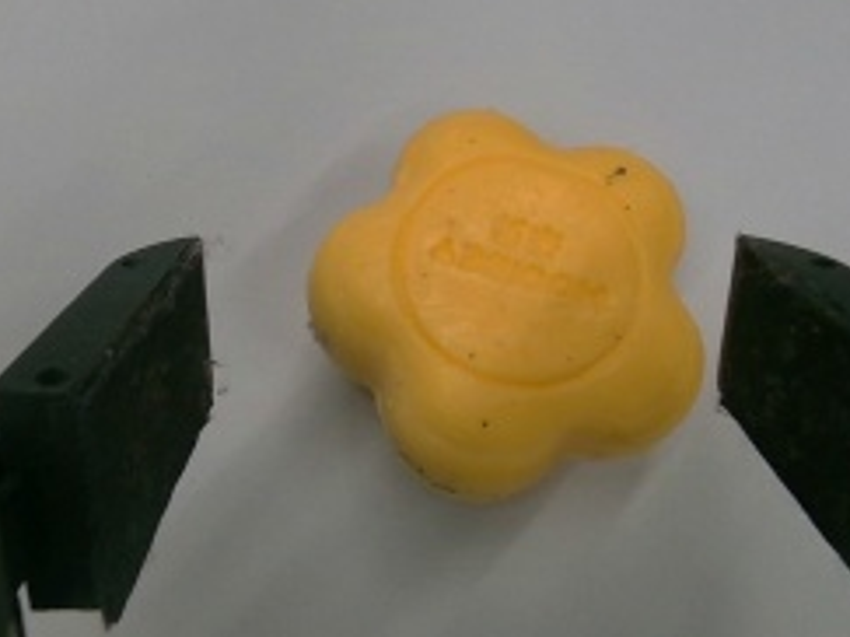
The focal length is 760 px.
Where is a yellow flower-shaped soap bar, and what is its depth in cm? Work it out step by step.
Pixel: (501, 316)
Edge pixels: (335, 355), (681, 233)
Size in pixels = sqrt((681 - 335)^2 + (355 - 233)^2) = 367 px
Real size: about 5.9 cm
Distance from the camera = focal length * real size / size in pixels = 760 * 5.9 / 367 = 12.2 cm
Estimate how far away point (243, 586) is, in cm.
12.8
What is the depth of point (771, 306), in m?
0.087
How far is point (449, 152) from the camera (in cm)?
12.6
